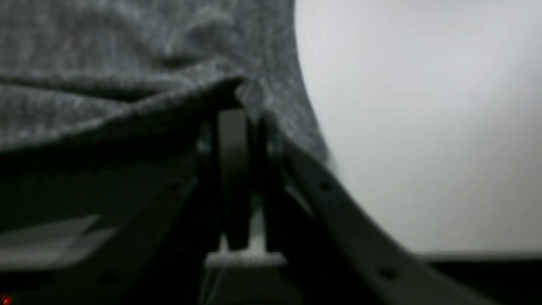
How far does the spot at x=129, y=262 lie from the point of view of this shot (centimetres)? Number only. 5.9
The t-shirt at x=47, y=35: less than 7 cm from camera? no
How far does the spot at x=538, y=133 lie from the point of view of this shot (centimetres)? Number only. 16.5
What distance is the spot at x=157, y=92 from the camera at (centimetres)? Number only. 13.0
depth from camera for the spot at x=9, y=190
Answer in centimetres. Number only. 12.1
